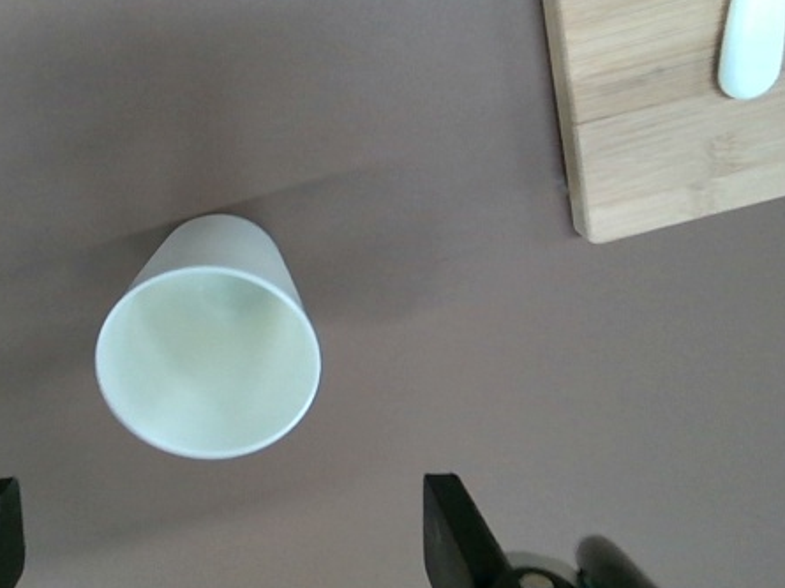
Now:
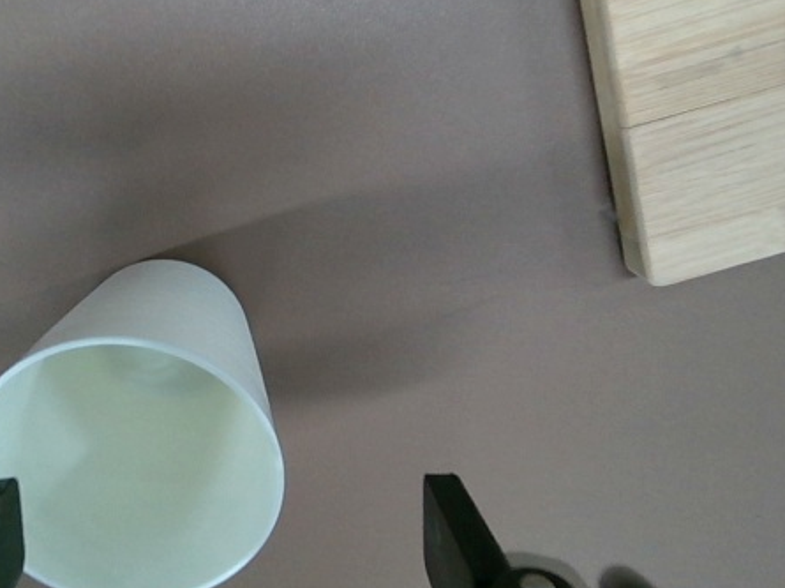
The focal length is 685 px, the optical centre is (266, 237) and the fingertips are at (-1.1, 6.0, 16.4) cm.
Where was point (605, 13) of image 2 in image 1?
[563, 38]
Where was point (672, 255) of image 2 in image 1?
[607, 220]
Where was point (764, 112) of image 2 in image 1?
[678, 115]
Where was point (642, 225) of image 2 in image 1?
[585, 196]
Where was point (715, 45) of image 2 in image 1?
[642, 64]
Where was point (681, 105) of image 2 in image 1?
[616, 108]
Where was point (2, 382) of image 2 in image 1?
[119, 306]
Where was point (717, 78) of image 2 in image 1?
[643, 89]
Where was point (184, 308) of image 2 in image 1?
[246, 250]
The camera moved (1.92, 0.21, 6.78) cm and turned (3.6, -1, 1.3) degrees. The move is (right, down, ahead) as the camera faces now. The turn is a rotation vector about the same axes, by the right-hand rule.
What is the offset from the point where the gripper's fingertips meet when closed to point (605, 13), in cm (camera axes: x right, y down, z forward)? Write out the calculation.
Match in image 1: (563, 38)
Lens distortion: small
Corrected for the turn = (563, 38) rotated by (-3.6, 1, -1.3) degrees = (568, 76)
Disparity in y = 76 - 13 = 63 px
Pixels from centre = 76 - 237 = -161 px
Depth = (focal length · move down - pixels from centre · move ahead) / disparity = (685 · 0.21 - (-161) · 6.78) / 63 = (143.85 - (-1091.58)) / 63 = 1235.43 / 63 = 19.6 cm
Right of the camera ≈ 9.9 cm
Down from the camera ≈ -6.5 cm
From the fingertips = (right, down, depth) - fingertips = (9.9, -6.5, 19.6) - (-1.1, 6.0, 16.4) = (11.0, -12.5, 3.2) cm
If I closed now, would that point be between the fingertips? no
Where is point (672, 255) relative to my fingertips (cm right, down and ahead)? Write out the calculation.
Match in image 1: (607, 220)
Lens distortion: small
Corrected for the turn = (607, 220) rotated by (-3.6, 1, -1.3) degrees = (622, 255)
Disparity in x = 622 - 672 = -50 px
Pixels from centre = 622 - 266 = 356 px
Depth = (focal length · move right - pixels from centre · move ahead) / disparity = (685 · 1.92 - 356 · 6.78) / (-50) = (1315.2 - 2413.68) / (-50) = -1098.48 / (-50) = 22.0 cm
Right of the camera ≈ 13.2 cm
Down from the camera ≈ 0.6 cm
From the fingertips = (right, down, depth) - fingertips = (13.2, 0.6, 22.0) - (-1.1, 6.0, 16.4) = (14.3, -5.4, 5.6) cm
If I closed now, would that point be between the fingertips? no
